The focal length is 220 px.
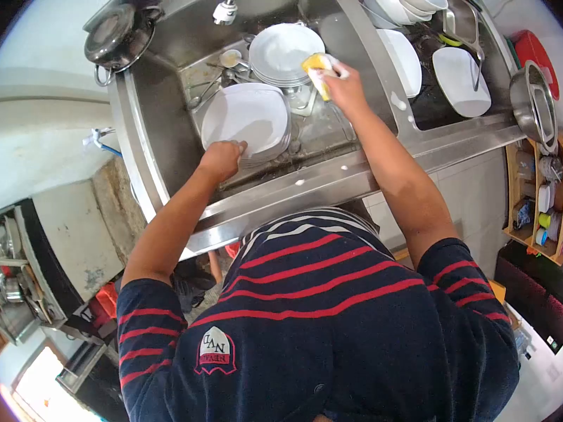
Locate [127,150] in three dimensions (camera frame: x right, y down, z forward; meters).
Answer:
(-0.343, -0.137, 0.380)

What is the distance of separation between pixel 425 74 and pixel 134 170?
2.689 ft

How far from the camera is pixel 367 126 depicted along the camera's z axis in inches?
12.85

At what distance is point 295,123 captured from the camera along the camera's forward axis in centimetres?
64.8

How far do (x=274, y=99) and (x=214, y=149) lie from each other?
0.254 metres

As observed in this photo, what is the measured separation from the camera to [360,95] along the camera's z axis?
317 mm

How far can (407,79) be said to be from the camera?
434 millimetres

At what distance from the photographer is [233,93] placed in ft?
1.864

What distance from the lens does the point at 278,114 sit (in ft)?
1.814

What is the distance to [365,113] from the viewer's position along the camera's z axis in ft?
1.056

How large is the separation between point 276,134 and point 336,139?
0.225 m

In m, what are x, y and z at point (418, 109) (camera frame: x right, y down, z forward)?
(0.398, -0.301, 0.492)

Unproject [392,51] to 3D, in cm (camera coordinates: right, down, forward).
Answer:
(30.4, -44.8, 42.0)

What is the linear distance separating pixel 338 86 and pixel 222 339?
39.7cm

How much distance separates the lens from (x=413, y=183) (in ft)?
0.962

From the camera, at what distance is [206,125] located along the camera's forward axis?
54.9cm
